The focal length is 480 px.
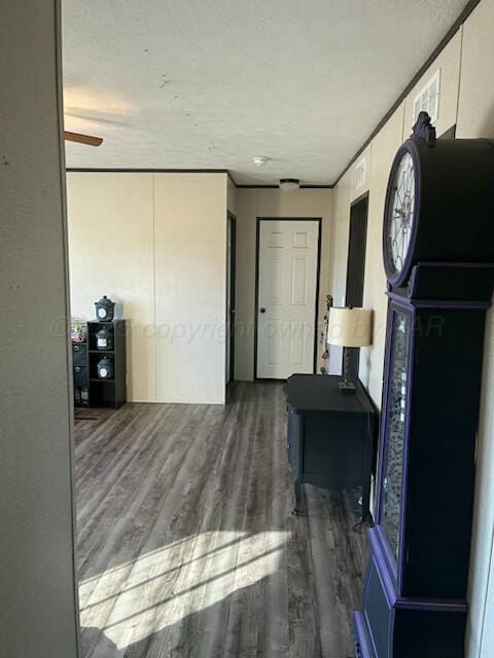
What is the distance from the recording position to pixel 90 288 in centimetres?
535

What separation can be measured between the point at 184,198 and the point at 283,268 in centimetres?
168

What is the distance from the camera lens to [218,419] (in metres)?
4.93

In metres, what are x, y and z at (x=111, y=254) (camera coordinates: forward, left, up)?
(5.27, 1.47, 0.81)

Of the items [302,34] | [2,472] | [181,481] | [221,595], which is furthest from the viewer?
[181,481]

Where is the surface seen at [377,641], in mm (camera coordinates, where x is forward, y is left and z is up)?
(1737, -468, -1122)

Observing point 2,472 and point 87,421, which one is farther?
point 87,421

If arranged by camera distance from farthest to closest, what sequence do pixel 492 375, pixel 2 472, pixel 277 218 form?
pixel 277 218 → pixel 492 375 → pixel 2 472

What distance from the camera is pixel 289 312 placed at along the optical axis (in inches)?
248

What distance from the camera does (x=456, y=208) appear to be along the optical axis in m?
1.31

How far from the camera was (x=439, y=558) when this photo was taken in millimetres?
1532

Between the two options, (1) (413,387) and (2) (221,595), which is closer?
(1) (413,387)

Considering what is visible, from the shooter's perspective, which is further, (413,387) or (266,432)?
(266,432)

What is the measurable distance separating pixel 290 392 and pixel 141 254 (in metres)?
2.70

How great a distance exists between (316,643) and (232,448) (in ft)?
7.16

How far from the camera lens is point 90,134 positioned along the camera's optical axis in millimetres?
3635

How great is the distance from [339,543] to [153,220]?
3.71 metres

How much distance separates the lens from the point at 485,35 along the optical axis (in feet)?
5.16

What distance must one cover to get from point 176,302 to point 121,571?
3.18 metres

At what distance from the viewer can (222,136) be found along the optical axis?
3.60m

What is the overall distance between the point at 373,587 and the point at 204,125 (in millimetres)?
2907

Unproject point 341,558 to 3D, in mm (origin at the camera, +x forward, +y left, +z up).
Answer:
(2666, -519, -1268)

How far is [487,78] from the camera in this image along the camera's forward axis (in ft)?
5.11
